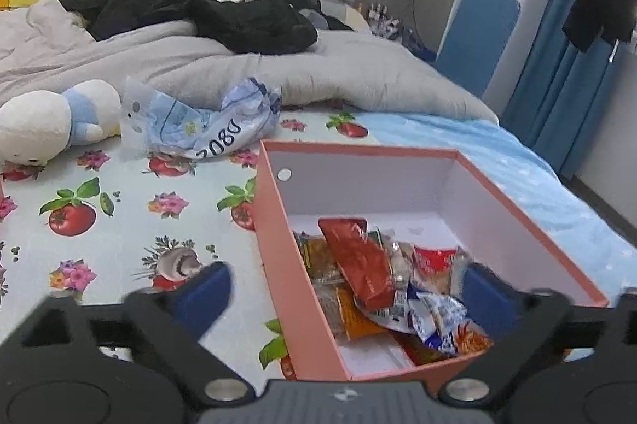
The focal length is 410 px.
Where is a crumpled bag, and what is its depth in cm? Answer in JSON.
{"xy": [207, 125], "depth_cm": 64.6}
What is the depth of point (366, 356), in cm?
39.2
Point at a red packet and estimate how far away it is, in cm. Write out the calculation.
Position in the image: (363, 262)
Opposite edges: (339, 270), (383, 249)
Span in pixels = √((383 - 339)² + (270 - 249)²) = 49 px
Real span ≈ 5.3 cm
Depth = focal length × real span / span in pixels = 410 × 5.3 / 49 = 44.3 cm
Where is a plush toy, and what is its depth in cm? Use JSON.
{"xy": [48, 120], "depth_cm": 46.5}
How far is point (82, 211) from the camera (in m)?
0.462
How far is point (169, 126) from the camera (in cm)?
65.4
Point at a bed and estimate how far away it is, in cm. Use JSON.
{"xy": [92, 180], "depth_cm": 51.9}
